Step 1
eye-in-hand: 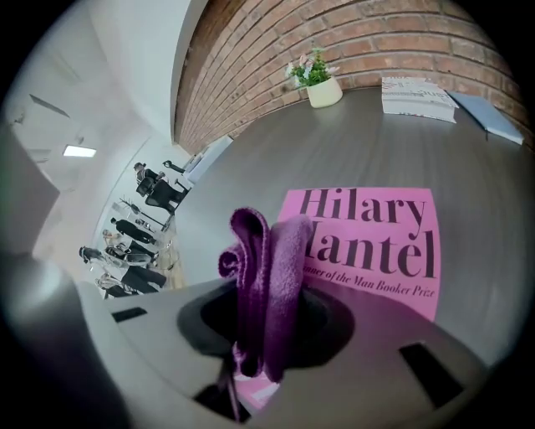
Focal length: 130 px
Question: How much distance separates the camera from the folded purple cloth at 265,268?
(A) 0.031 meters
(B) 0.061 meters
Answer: (B) 0.061 meters

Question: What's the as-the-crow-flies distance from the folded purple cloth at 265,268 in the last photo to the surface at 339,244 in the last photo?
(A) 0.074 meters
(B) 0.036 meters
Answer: (A) 0.074 meters

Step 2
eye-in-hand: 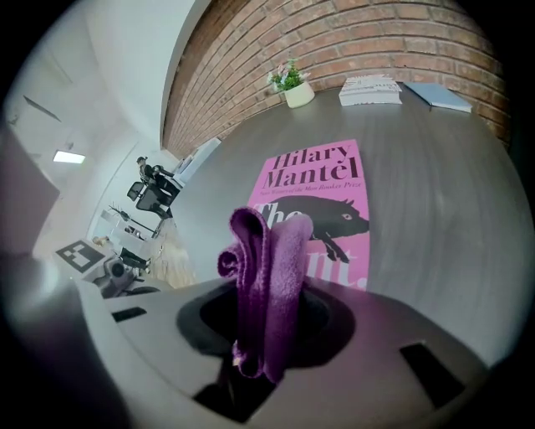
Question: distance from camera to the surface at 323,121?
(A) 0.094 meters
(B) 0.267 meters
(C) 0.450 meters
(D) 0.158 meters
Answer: (B) 0.267 meters

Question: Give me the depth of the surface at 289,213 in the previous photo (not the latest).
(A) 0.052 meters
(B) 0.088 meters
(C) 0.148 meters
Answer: (C) 0.148 meters

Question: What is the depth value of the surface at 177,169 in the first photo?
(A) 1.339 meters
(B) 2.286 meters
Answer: (B) 2.286 meters

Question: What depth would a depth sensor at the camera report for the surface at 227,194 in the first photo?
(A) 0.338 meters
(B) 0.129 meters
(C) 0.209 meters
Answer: (A) 0.338 meters

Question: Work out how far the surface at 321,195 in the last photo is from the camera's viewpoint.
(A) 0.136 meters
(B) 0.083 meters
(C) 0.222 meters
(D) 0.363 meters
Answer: (A) 0.136 meters

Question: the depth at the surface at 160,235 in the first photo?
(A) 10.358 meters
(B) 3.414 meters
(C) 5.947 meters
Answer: (B) 3.414 meters

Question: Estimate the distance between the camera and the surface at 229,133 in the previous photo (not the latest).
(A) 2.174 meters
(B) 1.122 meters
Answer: (B) 1.122 meters

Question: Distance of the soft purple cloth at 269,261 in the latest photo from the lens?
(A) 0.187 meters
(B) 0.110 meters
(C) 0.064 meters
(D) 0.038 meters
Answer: (C) 0.064 meters

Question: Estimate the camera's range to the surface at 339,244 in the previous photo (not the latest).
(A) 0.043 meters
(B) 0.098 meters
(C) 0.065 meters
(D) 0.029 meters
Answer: (B) 0.098 meters

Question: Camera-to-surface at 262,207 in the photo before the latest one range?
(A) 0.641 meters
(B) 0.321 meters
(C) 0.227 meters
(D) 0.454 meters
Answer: (C) 0.227 meters

